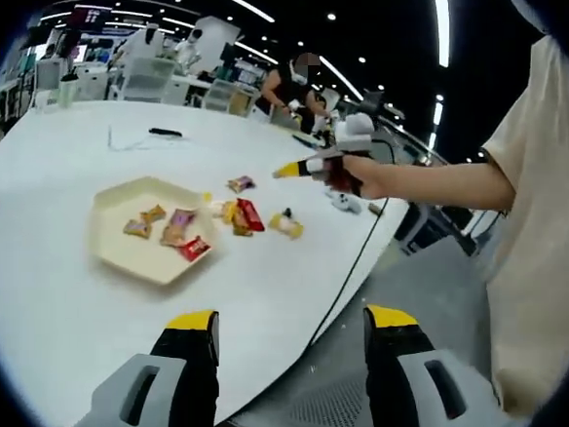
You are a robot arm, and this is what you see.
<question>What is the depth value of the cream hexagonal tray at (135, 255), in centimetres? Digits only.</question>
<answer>21.8</answer>
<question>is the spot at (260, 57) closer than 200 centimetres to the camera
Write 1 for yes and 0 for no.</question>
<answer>0</answer>
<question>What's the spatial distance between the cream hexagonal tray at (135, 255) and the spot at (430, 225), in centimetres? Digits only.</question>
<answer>324.4</answer>
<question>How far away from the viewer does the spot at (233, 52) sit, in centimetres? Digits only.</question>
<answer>299.6</answer>
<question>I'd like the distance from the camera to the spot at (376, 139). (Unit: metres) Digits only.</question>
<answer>0.343</answer>
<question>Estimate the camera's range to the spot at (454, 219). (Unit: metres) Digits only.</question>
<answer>2.727</answer>
